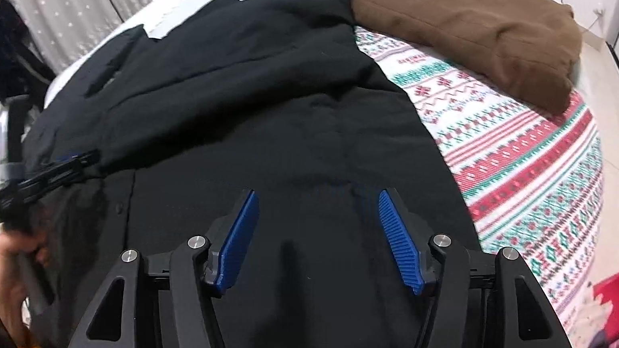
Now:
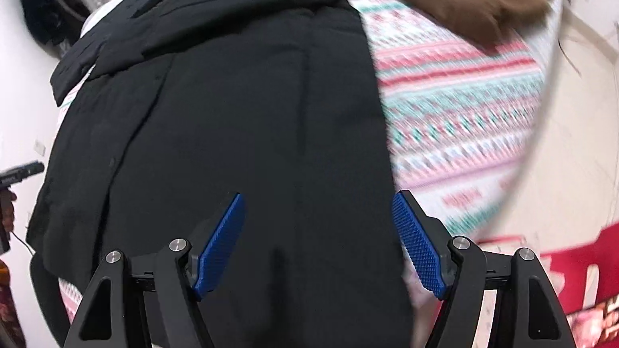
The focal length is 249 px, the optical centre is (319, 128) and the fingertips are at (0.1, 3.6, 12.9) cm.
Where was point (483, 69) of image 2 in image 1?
[560, 148]
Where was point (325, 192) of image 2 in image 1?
out of view
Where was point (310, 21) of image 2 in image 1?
[334, 118]
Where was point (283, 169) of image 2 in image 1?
out of view
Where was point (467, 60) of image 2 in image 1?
[544, 141]
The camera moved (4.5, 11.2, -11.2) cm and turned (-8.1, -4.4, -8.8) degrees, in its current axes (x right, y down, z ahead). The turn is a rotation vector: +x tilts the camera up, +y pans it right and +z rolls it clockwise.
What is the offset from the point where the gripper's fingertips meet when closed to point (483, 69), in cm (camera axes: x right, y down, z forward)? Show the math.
Same point in image 1: (560, 148)
Lens distortion: too large to triangulate
Depth by eye ≈ 25.7 cm
Right of the camera ≈ 20.7 cm
Down from the camera ≈ -7.5 cm
Offset = (right, down, depth) - fingertips = (20.7, -7.5, 25.7) - (0.1, 3.6, 12.9) = (20.6, -11.1, 12.8) cm
Between the fingers? no
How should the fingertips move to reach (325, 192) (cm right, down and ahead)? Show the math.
Same point in image 1: out of view, so can't triangulate
Depth by eye ≈ 19.3 cm
Right of the camera = (x - centre x) × depth / focal length = (325 - 319) × 19.3 / 249 = 0.5 cm
Down from the camera = (y - centre y) × depth / focal length = (192 - 128) × 19.3 / 249 = 5.0 cm
Offset = (right, down, depth) - fingertips = (0.5, 5.0, 19.3) - (0.1, 3.6, 12.9) = (0.4, 1.4, 6.4) cm
Between the fingers? no
